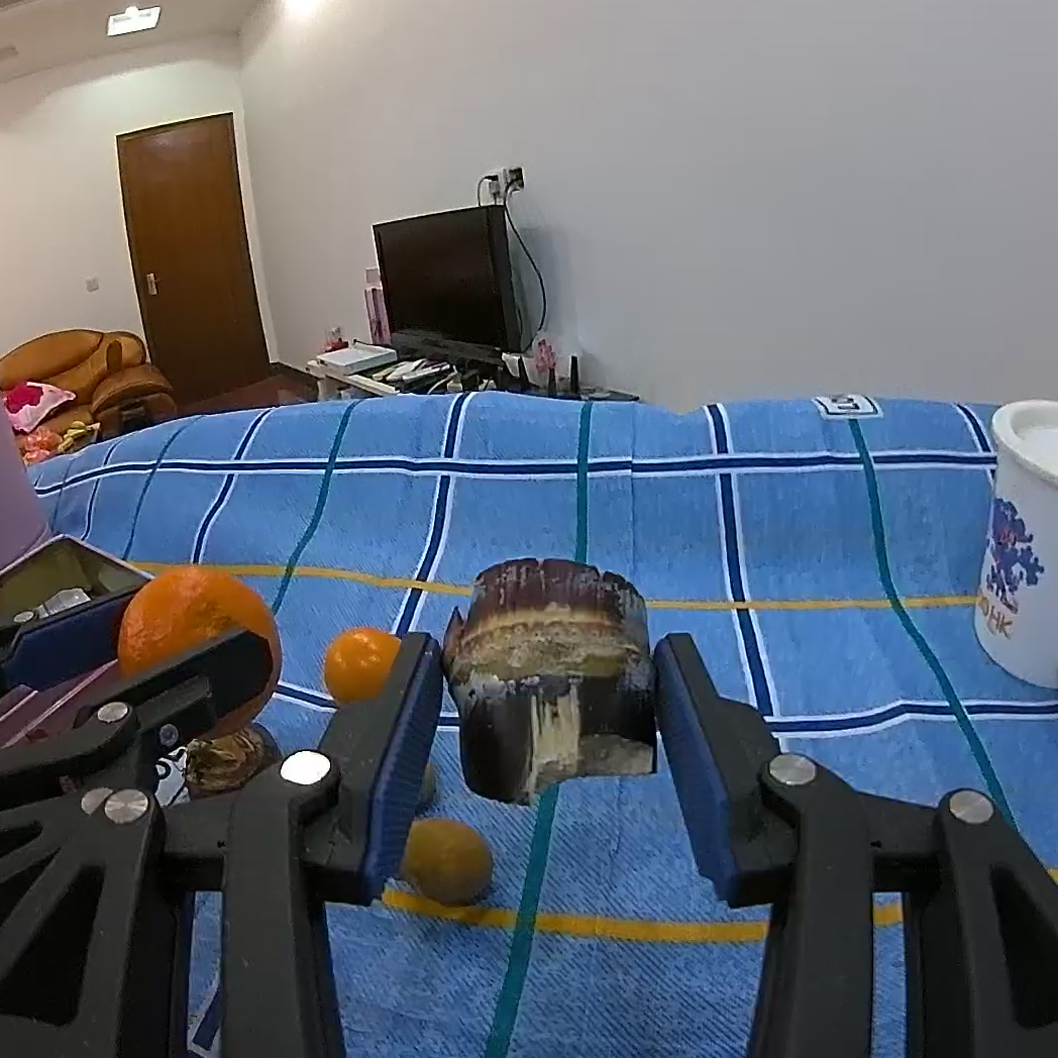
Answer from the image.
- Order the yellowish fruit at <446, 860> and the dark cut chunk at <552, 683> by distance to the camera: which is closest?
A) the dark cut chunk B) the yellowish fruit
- A)
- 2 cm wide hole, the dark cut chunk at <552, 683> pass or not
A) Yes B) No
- B)
